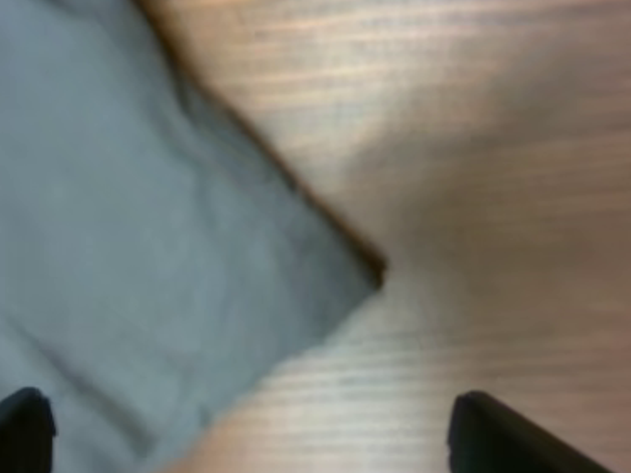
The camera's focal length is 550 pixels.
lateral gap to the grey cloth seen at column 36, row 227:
11cm left.
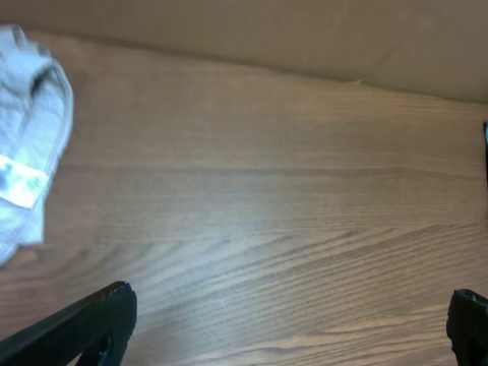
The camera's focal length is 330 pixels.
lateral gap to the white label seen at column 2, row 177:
26cm left.
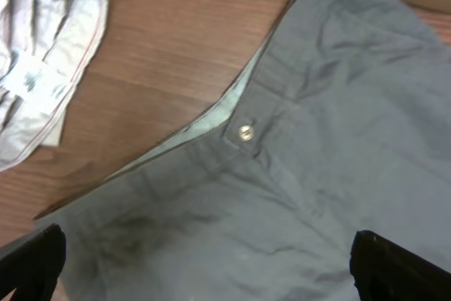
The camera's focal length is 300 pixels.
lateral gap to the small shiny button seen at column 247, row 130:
4cm right.
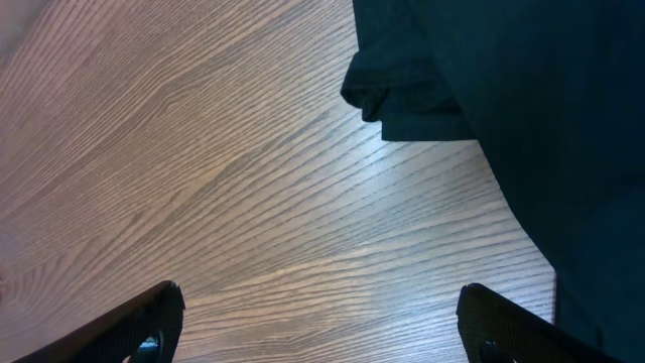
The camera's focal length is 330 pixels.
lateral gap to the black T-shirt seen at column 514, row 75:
12cm right.
